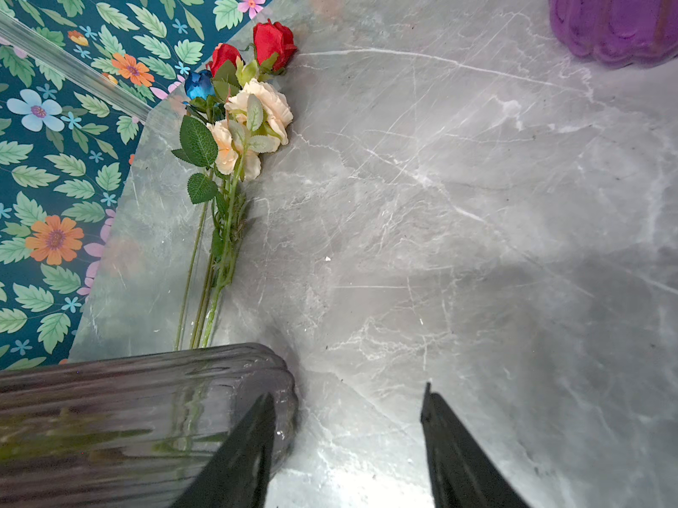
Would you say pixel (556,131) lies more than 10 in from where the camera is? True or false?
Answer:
false
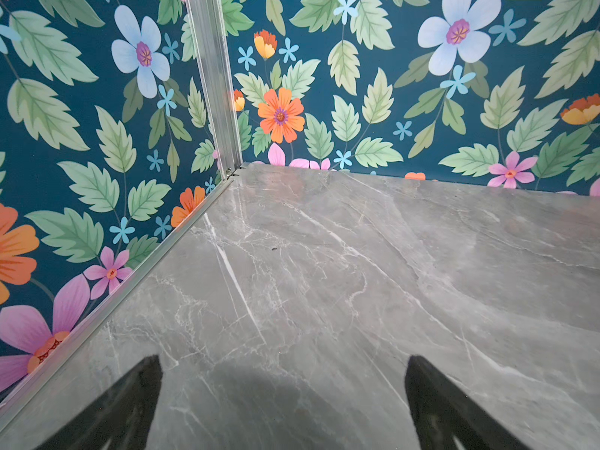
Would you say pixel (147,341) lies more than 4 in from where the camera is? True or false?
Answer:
true
